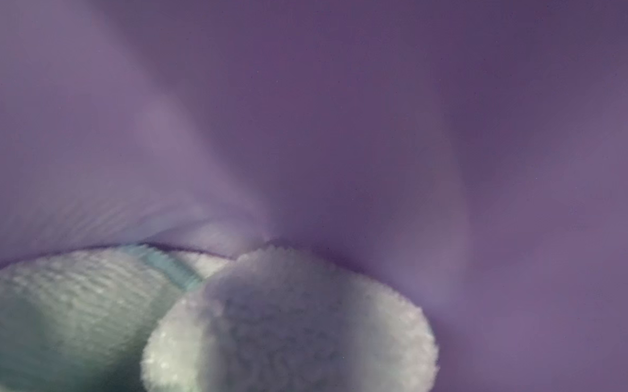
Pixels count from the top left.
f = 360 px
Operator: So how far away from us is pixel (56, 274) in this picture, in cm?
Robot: 7.2cm
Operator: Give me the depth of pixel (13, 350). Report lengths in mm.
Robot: 65mm
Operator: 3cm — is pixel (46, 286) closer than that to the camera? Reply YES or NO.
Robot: NO
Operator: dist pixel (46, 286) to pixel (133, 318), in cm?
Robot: 1.8cm
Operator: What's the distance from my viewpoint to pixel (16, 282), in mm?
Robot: 69mm
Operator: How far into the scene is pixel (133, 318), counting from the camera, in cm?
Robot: 7.8cm
